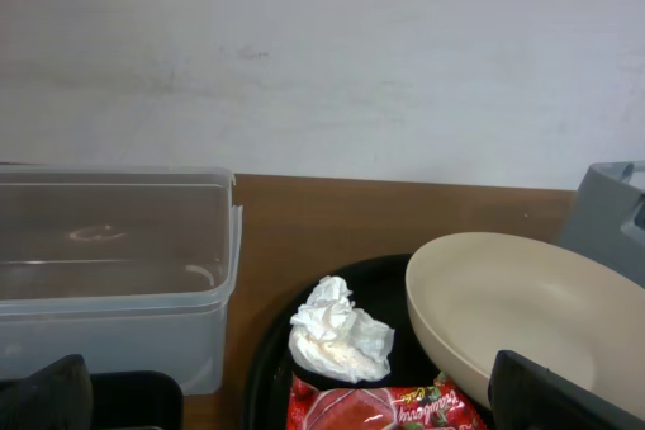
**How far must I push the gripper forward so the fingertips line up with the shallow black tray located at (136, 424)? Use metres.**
around 0.105 m

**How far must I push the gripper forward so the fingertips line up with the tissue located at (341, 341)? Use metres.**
around 0.160 m

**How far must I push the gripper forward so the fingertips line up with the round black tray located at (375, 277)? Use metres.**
around 0.277 m

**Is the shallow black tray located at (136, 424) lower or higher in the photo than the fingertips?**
lower

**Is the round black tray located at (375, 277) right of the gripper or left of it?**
right

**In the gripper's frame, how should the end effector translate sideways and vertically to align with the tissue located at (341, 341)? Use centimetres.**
3.2 cm right, then 13.1 cm down

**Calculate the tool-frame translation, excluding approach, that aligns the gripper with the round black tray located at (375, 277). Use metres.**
0.078 m right, then 0.151 m down

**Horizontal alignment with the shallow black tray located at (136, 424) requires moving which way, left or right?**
left

